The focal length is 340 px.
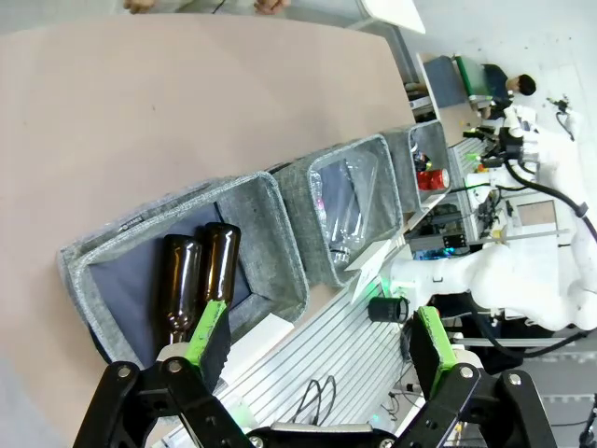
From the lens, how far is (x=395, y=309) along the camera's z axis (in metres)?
0.771

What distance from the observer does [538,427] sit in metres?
0.066

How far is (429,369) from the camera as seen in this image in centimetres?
10.7

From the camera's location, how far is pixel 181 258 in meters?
0.388

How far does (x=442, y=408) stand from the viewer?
78 mm

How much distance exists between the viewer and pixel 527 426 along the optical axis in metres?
0.067

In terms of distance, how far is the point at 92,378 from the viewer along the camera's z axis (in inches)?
12.61

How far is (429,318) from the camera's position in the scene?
0.122m
